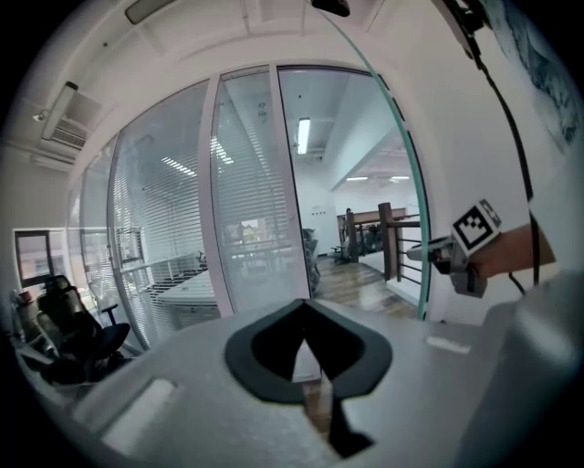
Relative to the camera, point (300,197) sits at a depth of 3.8 m.
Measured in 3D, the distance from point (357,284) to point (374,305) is 0.7 m.
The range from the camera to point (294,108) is 2.1 m.
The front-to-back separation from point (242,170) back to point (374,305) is 0.8 m.
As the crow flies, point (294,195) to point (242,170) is 0.3 m.
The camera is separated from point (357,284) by 2.0 m.
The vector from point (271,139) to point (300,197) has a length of 3.3 m.
